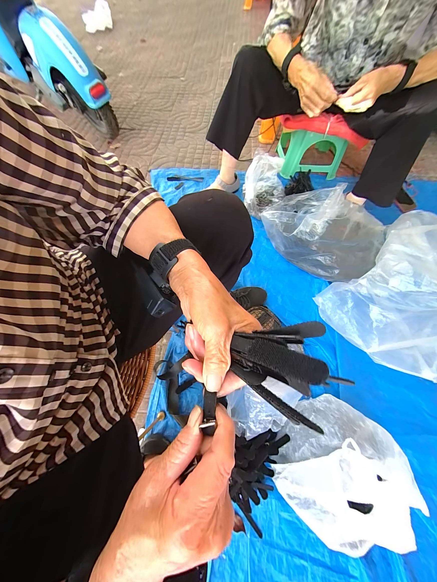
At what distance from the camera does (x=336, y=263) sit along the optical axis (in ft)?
2.20

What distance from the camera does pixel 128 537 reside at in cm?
13.2

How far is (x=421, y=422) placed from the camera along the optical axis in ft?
1.84

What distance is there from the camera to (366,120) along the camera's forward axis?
0.60 meters

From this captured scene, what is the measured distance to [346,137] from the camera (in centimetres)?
69.5

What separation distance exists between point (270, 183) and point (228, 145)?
245 millimetres

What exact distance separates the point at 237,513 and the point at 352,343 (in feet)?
1.88

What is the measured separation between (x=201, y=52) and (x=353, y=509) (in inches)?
97.92

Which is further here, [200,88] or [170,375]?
[200,88]

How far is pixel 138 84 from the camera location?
4.485ft

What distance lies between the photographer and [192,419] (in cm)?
16.4

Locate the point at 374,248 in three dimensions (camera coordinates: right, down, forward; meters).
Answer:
(0.543, -0.150, 0.681)

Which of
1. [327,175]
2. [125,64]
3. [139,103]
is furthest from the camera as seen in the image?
[125,64]

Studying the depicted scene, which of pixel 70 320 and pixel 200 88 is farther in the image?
pixel 200 88

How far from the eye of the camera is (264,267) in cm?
77.1

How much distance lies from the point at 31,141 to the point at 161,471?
0.29 m

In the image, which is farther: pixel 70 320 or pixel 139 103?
pixel 139 103

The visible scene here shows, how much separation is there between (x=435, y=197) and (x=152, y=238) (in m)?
1.24

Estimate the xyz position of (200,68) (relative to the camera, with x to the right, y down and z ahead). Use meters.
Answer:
(-0.132, -1.605, 1.407)

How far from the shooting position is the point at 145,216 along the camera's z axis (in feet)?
0.83

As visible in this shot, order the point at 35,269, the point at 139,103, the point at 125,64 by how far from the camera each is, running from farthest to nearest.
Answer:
the point at 125,64 → the point at 139,103 → the point at 35,269

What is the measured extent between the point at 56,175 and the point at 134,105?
1453 millimetres

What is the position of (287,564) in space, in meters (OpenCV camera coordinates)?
(0.166, 0.660, 0.471)
